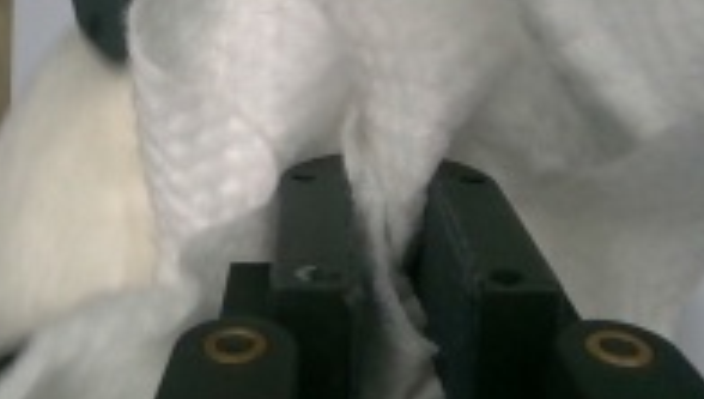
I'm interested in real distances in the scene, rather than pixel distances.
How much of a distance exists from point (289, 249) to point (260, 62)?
0.121 ft

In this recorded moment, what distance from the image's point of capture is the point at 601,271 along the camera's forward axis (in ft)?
0.39

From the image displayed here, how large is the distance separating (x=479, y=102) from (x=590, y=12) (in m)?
0.02

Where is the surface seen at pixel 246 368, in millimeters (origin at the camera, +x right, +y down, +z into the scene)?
(-9, 14, 67)

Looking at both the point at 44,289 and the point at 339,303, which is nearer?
the point at 339,303

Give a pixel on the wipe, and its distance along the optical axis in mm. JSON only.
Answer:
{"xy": [475, 1], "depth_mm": 115}

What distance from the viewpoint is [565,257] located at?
120 millimetres

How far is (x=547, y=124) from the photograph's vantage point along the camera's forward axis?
0.394ft

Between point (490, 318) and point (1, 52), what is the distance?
33.0cm

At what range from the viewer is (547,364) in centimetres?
7.3

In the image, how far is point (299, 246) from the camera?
84 millimetres

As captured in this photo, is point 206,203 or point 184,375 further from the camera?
point 206,203

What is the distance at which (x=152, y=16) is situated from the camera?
4.60 inches

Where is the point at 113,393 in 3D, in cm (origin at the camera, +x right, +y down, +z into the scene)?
(-2.8, 2.2, 8.9)

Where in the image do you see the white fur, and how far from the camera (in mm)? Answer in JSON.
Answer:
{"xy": [41, 217], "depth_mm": 106}

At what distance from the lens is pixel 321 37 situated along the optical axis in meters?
0.12

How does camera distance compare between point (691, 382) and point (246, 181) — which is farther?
point (246, 181)

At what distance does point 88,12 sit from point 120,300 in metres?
0.05

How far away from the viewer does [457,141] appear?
0.425ft
